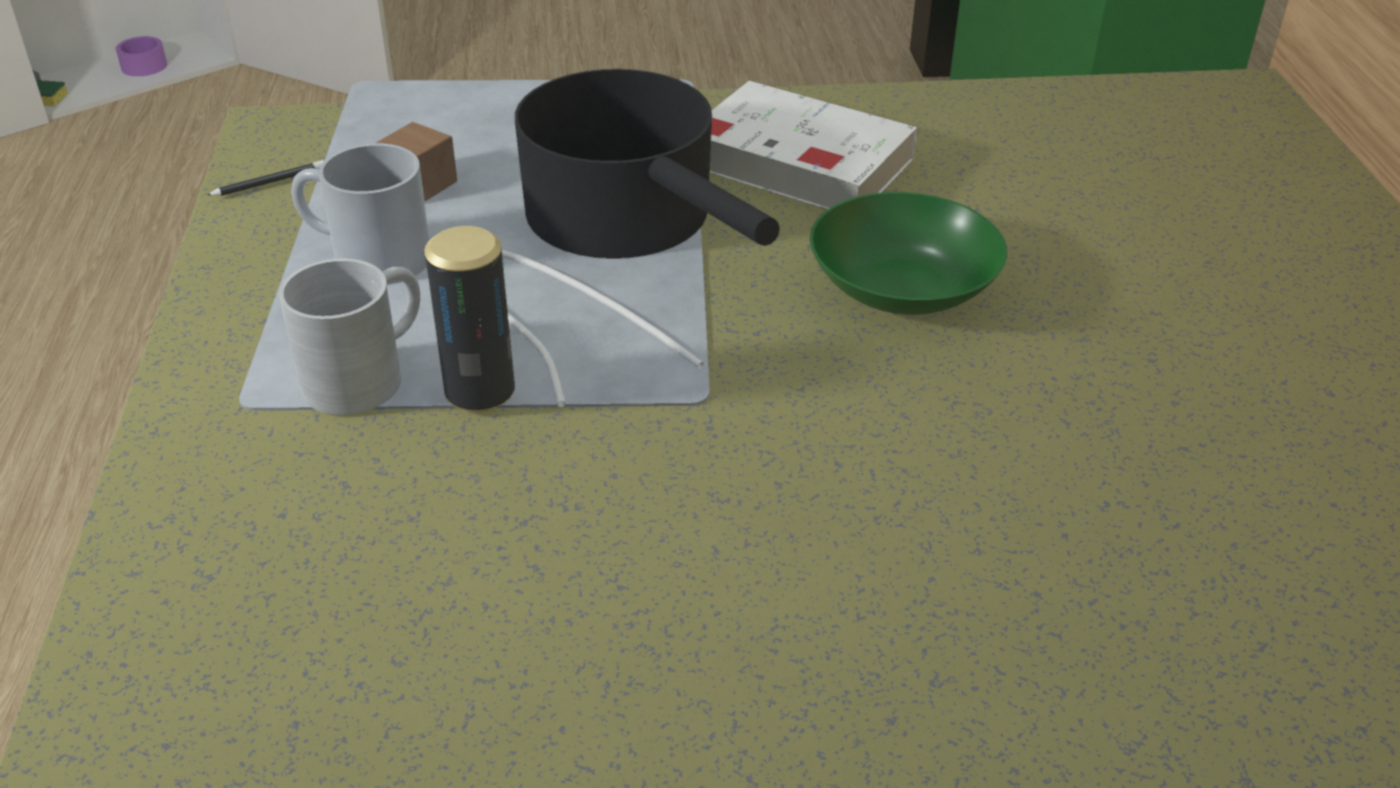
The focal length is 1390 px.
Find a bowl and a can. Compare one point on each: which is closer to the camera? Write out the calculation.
Bowl: at (907, 251), depth ≈ 119.7 cm
Can: at (471, 317), depth ≈ 97.1 cm
Compare the depths: 97.1 < 119.7
Closer: can
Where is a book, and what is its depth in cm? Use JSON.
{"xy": [806, 146], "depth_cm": 127.3}
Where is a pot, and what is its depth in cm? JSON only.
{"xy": [628, 190], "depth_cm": 114.6}
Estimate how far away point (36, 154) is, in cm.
272.1
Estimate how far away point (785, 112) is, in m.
1.323
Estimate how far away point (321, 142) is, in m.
1.347
